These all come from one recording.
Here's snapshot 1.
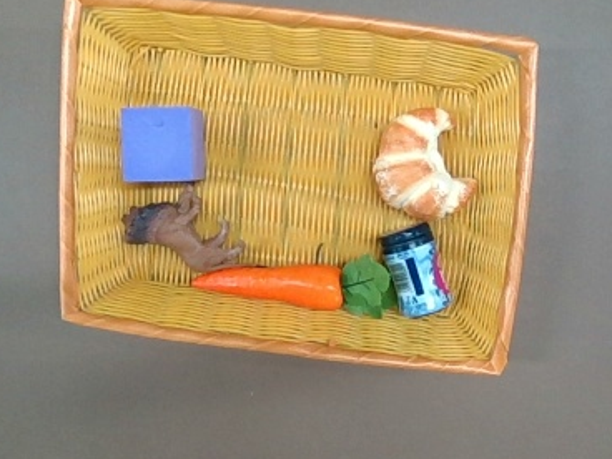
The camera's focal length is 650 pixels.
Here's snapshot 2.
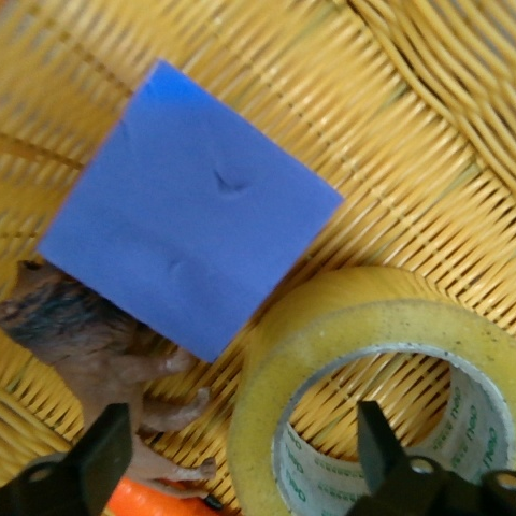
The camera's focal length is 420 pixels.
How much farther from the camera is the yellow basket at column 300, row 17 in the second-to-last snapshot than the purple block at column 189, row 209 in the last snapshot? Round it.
0.42 meters
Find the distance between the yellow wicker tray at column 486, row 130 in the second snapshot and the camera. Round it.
0.14 meters
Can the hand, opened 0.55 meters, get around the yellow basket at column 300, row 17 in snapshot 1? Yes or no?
yes
